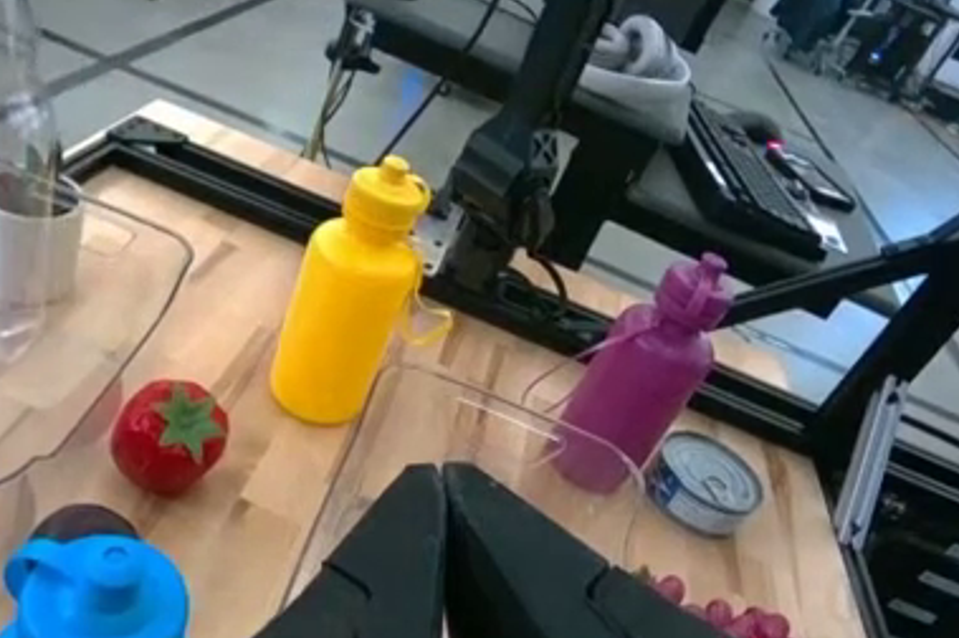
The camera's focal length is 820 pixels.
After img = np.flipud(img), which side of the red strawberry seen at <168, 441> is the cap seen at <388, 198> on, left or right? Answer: right
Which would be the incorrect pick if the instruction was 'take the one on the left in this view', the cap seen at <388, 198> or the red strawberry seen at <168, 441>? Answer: the cap
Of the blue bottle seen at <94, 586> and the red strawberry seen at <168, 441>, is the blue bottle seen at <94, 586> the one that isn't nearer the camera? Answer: no
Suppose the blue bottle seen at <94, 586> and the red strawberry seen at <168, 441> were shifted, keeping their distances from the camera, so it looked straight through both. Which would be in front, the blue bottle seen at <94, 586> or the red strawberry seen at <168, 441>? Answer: the blue bottle
